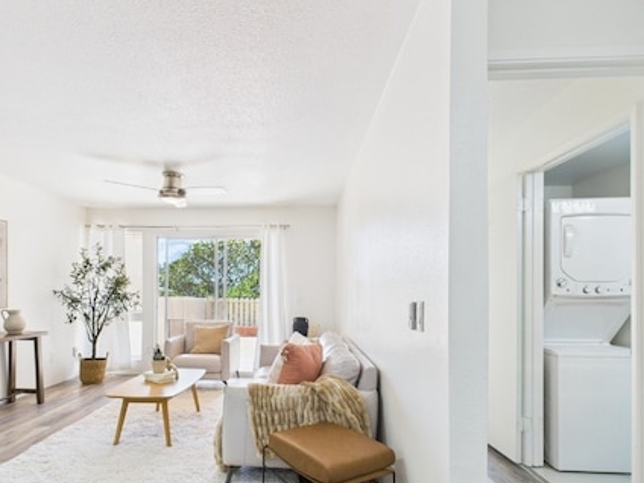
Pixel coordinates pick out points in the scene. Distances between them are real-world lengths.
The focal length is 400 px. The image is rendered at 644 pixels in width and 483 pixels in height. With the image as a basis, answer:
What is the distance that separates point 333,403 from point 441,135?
1.57 m

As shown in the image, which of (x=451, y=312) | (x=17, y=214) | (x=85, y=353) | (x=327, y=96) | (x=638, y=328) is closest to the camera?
(x=451, y=312)

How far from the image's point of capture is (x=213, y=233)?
18.7ft

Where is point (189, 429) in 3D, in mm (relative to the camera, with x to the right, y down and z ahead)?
(-1167, 1643, 3222)

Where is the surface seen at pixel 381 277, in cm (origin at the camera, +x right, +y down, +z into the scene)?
(35, 23, 249)

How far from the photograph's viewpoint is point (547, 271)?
3.03 m

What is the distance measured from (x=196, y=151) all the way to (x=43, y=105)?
1132 millimetres

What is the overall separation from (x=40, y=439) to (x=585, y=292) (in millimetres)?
4251

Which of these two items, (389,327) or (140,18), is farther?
(389,327)

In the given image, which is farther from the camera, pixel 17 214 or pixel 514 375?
pixel 17 214

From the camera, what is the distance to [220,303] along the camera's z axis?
18.6 feet

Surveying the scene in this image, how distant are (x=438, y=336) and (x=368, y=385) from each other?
1.19 m

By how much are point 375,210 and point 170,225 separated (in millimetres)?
3847

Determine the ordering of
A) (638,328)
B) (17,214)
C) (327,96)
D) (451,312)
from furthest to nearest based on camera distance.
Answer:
(17,214) → (327,96) → (638,328) → (451,312)

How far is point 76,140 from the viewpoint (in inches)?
120

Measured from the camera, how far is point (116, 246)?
5465mm

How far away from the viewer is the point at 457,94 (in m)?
1.43

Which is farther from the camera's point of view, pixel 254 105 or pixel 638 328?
pixel 254 105

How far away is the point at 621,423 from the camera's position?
9.22 feet

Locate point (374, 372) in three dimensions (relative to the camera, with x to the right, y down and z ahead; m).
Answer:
(0.32, 0.86, 2.55)

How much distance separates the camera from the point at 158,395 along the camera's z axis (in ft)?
9.27

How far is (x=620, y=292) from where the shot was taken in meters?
3.07

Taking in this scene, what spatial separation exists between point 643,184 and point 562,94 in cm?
82
